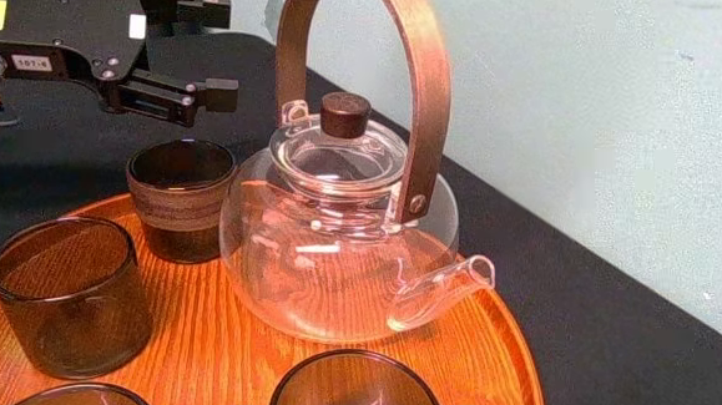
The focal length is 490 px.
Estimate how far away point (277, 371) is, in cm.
27.0
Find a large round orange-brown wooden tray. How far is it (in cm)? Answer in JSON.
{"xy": [505, 381], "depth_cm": 27.2}
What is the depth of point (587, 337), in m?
0.308
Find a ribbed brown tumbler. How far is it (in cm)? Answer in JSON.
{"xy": [180, 201], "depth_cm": 30.0}
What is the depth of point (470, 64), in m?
0.432
